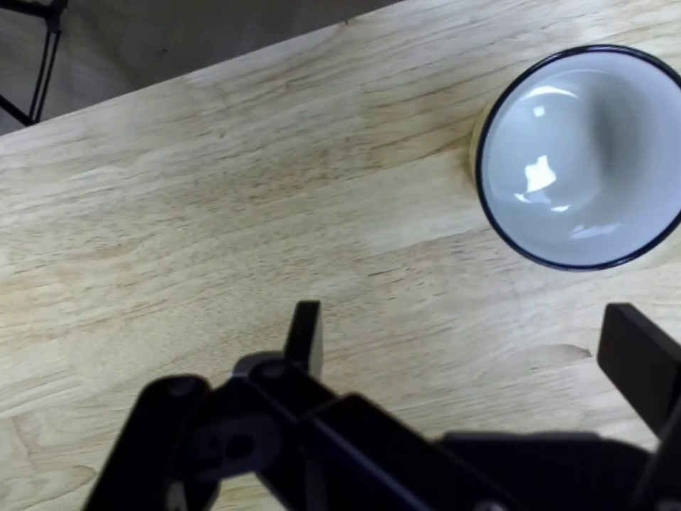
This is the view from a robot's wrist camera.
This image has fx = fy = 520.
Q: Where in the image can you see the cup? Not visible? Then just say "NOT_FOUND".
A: (591, 160)
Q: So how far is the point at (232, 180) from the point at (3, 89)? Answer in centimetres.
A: It comes to 99.9 cm.
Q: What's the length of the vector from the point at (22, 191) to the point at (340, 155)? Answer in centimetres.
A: I get 21.3 cm.
